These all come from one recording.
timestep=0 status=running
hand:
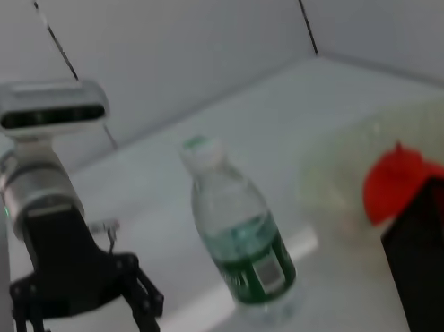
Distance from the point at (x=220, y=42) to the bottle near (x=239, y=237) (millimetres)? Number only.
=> 588
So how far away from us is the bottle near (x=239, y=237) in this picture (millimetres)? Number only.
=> 411
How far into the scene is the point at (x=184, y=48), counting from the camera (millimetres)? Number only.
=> 918
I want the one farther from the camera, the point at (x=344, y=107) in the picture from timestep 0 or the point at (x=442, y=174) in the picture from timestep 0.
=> point at (x=344, y=107) in the picture from timestep 0
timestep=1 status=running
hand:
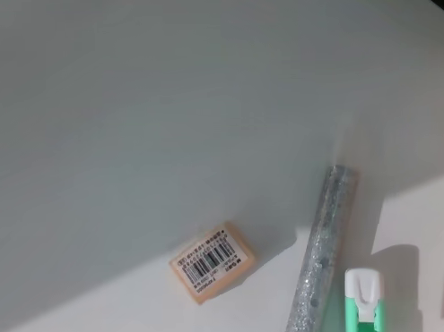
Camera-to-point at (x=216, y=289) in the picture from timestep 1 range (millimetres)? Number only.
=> 226
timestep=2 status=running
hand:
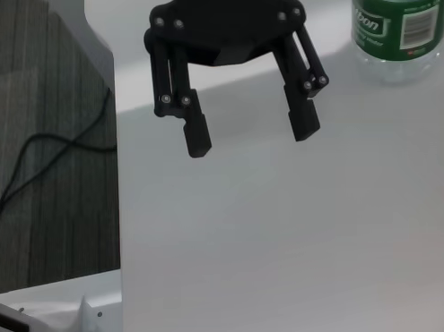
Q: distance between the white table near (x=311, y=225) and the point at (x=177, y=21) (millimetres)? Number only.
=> 156
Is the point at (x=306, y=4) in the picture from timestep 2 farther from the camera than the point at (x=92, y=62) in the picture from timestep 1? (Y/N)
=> Y.
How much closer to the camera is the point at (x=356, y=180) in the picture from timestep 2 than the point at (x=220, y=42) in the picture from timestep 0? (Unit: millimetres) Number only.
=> 586
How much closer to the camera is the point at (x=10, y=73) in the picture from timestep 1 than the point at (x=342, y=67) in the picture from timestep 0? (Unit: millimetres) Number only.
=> 616
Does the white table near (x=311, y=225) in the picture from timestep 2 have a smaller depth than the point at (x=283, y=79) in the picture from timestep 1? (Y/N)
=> N.
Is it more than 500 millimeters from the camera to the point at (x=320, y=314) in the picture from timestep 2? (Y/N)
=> N.
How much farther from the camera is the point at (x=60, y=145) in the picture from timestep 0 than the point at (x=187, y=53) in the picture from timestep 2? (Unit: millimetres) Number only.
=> 654
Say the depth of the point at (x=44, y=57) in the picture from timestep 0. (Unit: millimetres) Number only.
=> 855
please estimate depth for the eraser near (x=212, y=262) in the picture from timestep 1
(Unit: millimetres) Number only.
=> 228
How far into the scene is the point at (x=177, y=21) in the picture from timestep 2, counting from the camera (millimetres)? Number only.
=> 253
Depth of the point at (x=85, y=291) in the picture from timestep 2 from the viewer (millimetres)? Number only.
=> 892
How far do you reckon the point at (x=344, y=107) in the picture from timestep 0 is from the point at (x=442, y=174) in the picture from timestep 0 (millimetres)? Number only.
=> 296
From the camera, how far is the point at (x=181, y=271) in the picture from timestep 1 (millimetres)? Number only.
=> 228
